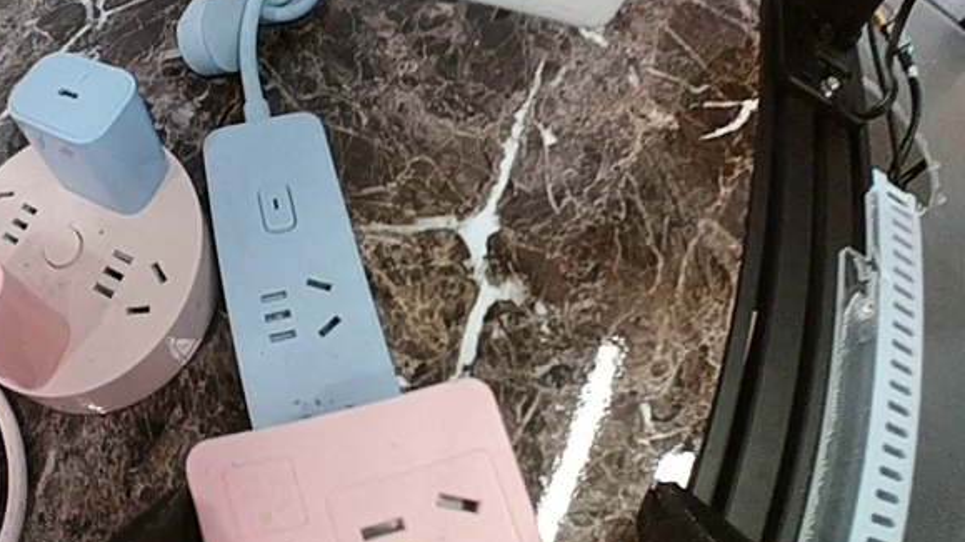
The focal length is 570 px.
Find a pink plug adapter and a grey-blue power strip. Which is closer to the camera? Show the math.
Pink plug adapter: pixel (382, 509), depth ≈ 9.1 cm
Grey-blue power strip: pixel (310, 351), depth ≈ 16.1 cm
Comparison: 9.1 < 16.1
Answer: pink plug adapter
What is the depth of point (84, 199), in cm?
17.3
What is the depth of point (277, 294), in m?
0.168
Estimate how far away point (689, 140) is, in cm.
25.2
